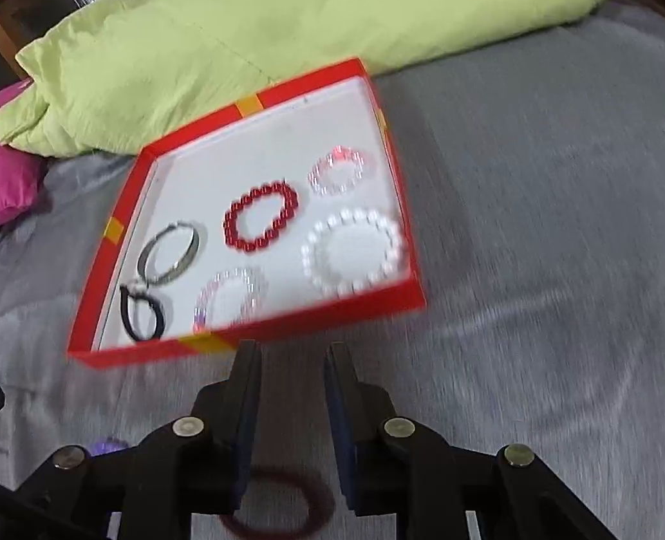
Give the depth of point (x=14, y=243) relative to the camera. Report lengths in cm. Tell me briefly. Seen from the camera, point (x=14, y=243) lies at a depth of 53 cm.
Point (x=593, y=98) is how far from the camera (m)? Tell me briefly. Relative to the camera, point (x=593, y=98) sits at a depth of 0.25 m.
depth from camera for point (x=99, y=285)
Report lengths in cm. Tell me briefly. The camera is separated from point (x=99, y=285) by 31 cm.
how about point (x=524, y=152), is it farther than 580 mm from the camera No.
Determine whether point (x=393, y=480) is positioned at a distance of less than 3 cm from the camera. No.
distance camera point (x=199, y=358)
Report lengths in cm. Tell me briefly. The range from the camera to point (x=199, y=358) is 24 cm.
